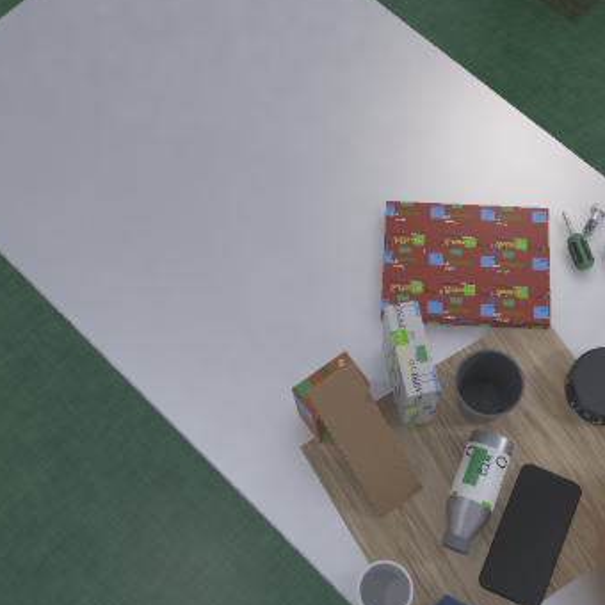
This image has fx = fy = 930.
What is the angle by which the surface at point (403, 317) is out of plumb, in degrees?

About 90 deg

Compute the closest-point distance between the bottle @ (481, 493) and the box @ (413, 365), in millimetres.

About 47 mm

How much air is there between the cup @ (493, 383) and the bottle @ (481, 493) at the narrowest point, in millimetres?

About 10 mm

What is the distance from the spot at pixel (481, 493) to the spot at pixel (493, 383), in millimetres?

About 138 mm

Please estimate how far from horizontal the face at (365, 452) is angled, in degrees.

About 49 deg

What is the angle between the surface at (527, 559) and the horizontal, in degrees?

About 0 deg

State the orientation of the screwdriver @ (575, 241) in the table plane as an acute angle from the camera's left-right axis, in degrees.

About 75 deg

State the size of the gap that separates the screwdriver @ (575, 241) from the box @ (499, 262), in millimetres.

About 18 mm

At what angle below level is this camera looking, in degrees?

About 70 deg

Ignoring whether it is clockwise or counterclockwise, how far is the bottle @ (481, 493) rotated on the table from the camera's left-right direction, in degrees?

About 67 deg

